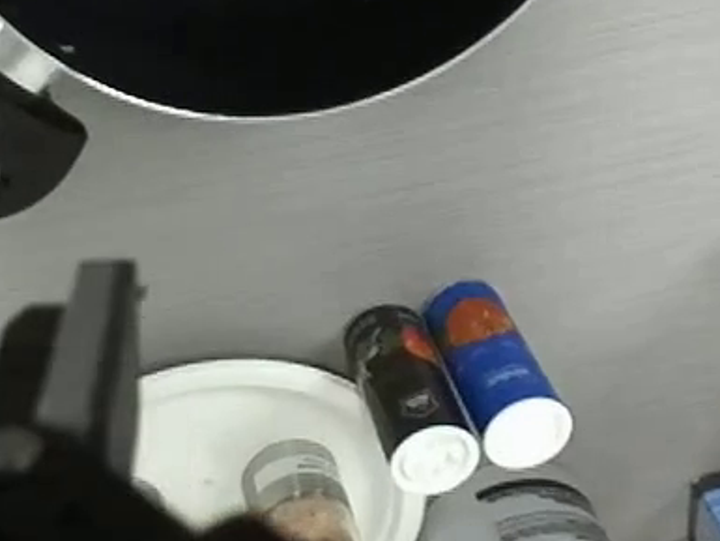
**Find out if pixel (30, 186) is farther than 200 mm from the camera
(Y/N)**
Y

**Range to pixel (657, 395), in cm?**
around 74.8 cm

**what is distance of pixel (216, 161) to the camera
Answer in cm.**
around 60.4 cm

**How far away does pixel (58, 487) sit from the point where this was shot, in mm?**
around 111 mm

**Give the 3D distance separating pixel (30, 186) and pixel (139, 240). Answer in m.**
around 0.155 m

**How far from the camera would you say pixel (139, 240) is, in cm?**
around 61.8 cm

